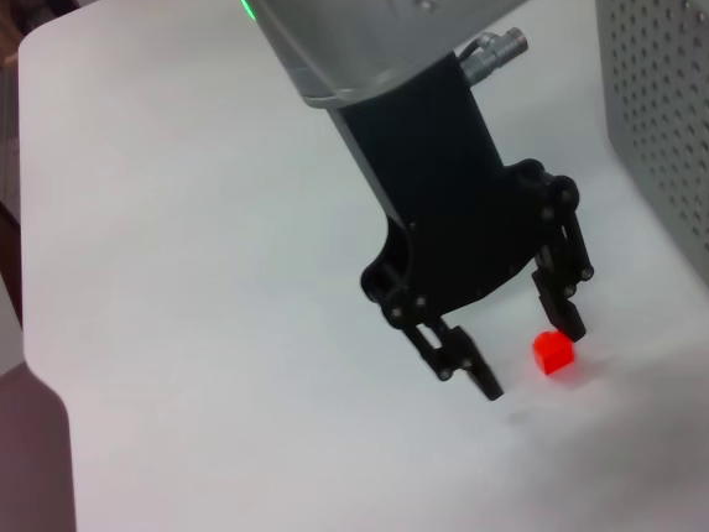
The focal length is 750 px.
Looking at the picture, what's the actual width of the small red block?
2cm.
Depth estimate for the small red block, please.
34cm.
